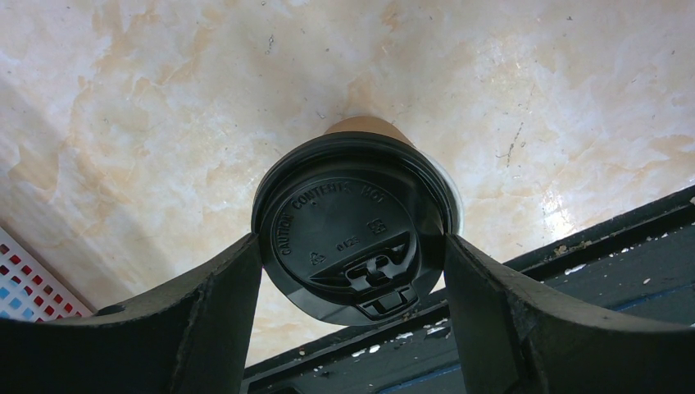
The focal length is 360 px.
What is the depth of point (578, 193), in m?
0.26
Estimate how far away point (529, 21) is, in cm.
20.7
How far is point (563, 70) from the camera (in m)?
0.22
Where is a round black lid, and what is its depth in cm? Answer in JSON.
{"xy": [353, 217], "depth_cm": 13.8}
